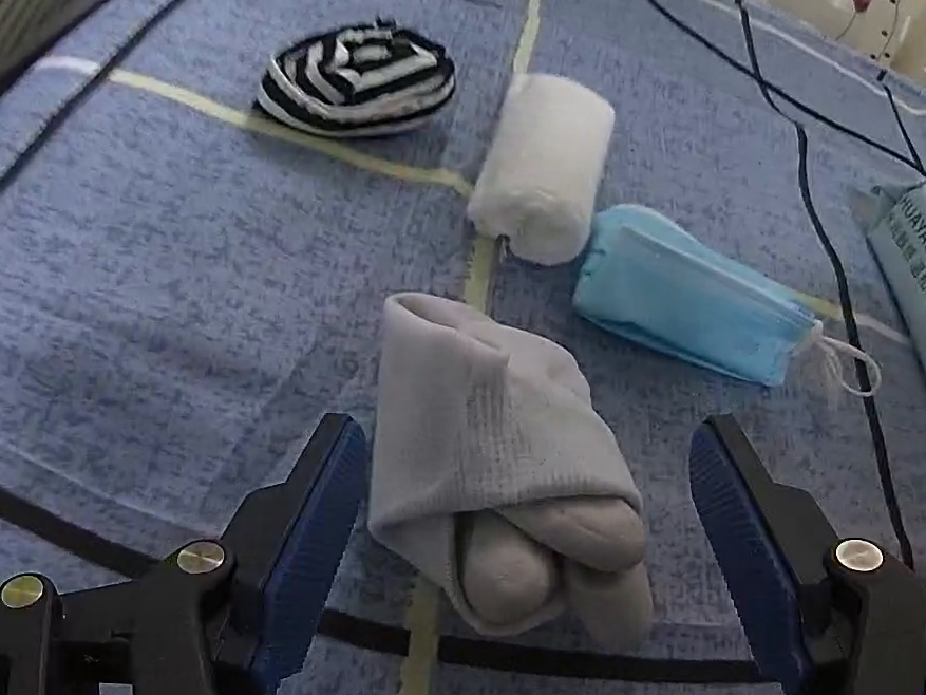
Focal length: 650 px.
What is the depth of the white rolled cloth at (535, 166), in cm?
23.9
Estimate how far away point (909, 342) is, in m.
0.277
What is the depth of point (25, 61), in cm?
22.1
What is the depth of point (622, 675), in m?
0.138
